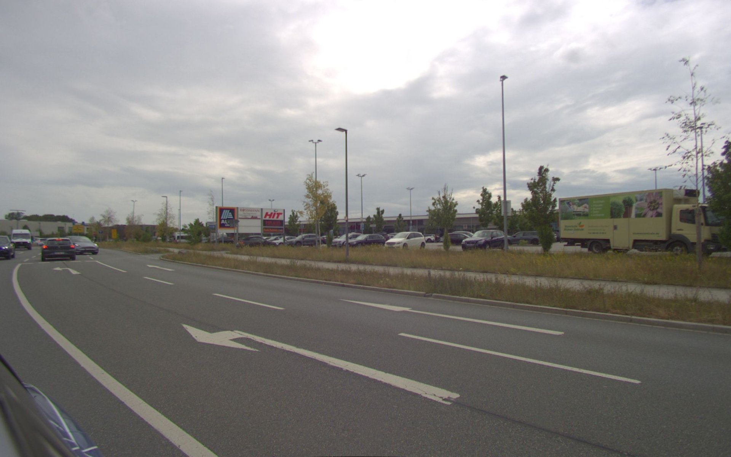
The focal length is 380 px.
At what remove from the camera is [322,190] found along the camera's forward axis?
26.1 m

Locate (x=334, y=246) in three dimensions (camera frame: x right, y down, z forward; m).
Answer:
(-2.10, 1.58, 31.15)

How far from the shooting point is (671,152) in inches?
511

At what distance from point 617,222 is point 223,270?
21.0 metres

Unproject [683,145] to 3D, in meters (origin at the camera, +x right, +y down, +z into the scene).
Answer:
(10.80, -2.66, 12.69)

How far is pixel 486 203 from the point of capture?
38.9m

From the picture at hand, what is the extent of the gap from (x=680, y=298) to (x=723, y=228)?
462 inches

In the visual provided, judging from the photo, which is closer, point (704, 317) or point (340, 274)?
point (704, 317)

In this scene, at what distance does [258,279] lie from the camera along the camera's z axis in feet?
46.3

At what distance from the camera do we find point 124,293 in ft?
32.2

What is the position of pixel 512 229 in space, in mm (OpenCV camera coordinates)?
(22364, 393, 55552)

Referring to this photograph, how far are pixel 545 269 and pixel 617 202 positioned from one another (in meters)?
10.3

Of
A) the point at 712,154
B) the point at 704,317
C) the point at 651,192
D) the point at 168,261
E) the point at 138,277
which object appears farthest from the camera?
the point at 168,261

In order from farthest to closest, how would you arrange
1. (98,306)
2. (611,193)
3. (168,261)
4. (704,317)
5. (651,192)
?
(168,261) > (611,193) > (651,192) > (98,306) > (704,317)

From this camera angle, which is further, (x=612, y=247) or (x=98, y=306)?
(x=612, y=247)

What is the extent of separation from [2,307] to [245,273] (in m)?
8.61

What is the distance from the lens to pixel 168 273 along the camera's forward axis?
16.1 metres

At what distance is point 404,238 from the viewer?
1235 inches

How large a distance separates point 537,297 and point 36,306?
35.7 feet

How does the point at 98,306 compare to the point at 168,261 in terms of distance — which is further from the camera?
the point at 168,261

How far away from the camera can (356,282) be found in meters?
11.9

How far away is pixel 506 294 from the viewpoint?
356 inches

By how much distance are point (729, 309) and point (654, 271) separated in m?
5.97
